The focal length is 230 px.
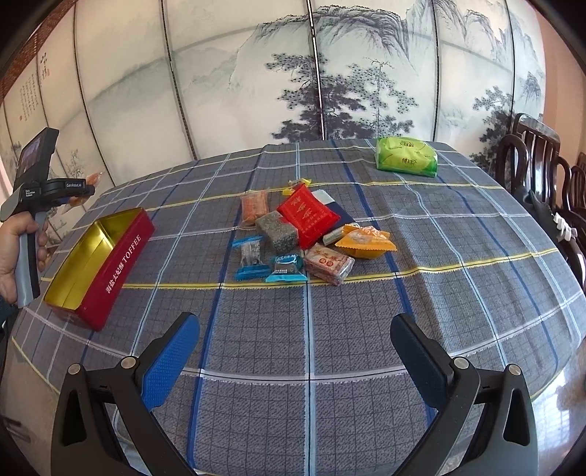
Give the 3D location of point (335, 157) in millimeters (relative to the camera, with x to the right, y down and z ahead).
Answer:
(102, -195, 518)

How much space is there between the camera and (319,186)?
406 millimetres

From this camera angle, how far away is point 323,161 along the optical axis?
50.0 cm

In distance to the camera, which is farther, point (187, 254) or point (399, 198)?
point (399, 198)

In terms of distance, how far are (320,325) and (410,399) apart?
0.116m

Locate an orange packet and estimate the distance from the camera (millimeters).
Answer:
(364,241), 242 millimeters

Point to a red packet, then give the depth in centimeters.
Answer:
[308,214], 30.7 centimeters

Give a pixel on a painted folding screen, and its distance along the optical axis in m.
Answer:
(312, 73), 0.600 m

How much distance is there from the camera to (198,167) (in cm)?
60.0

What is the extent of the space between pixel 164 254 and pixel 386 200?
373 mm

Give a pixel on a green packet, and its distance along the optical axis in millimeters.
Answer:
[407, 157], 405 millimeters

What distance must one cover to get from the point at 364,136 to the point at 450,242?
0.628 m

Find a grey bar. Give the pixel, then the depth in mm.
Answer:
(277, 230), 287 mm

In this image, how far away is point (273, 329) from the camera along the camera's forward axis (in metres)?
0.212

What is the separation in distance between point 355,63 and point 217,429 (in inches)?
36.08

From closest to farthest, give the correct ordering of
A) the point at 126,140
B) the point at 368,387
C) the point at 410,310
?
the point at 368,387 < the point at 410,310 < the point at 126,140

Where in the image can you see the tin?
(98, 264)

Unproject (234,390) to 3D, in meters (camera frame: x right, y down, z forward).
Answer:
(-0.053, 0.137, 0.165)

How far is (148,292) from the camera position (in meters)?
0.265

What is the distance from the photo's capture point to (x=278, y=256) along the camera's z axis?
26.0 centimetres

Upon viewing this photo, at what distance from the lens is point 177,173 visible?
0.601 metres

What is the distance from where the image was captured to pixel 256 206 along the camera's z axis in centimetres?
34.9

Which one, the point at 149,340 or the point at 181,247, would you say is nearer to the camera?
the point at 149,340
